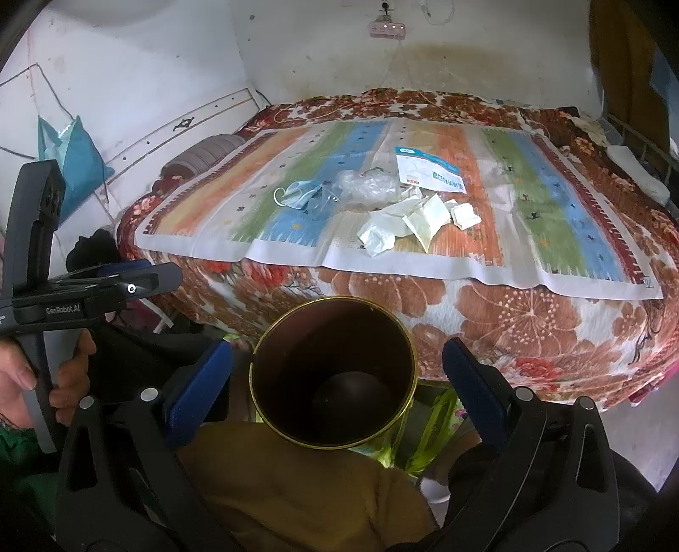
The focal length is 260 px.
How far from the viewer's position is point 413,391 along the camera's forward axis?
0.30 metres

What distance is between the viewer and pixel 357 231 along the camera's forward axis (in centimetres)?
45.1

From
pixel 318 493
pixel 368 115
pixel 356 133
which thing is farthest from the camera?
pixel 368 115

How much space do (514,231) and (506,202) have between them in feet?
0.35

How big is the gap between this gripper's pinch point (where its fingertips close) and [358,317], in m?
0.32

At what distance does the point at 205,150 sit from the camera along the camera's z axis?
999mm

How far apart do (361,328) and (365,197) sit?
0.773 feet

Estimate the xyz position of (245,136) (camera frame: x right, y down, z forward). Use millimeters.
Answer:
(-480, -699, 1193)

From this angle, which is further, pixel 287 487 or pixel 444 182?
pixel 444 182

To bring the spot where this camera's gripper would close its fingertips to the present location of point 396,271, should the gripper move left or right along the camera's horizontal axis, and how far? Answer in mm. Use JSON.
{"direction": "right", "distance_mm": 87}

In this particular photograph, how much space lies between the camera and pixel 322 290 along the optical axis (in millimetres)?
435

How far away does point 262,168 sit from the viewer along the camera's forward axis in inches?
30.70

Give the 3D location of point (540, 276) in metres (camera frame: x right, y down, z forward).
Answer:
(0.313, 0.012, 0.311)

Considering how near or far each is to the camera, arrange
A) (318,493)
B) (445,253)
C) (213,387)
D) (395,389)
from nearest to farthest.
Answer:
(213,387)
(318,493)
(445,253)
(395,389)

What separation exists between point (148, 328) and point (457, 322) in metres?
0.94

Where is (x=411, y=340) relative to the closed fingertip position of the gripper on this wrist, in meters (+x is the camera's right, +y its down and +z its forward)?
(0.105, 0.066, 0.223)

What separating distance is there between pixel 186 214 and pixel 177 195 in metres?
0.19

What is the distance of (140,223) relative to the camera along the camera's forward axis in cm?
68.0

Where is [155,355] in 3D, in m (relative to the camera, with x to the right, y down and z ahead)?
(-0.271, 0.129, 0.305)

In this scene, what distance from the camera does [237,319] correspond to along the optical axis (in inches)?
27.34

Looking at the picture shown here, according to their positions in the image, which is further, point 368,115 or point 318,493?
point 368,115

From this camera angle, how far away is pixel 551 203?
1.418 feet

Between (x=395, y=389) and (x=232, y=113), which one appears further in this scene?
(x=232, y=113)

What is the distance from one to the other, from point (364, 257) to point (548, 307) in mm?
309

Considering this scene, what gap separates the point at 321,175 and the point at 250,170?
303 mm

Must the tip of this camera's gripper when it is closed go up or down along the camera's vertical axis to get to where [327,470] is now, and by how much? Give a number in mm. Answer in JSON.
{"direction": "down", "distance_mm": 249}

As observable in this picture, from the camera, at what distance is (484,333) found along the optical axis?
341mm
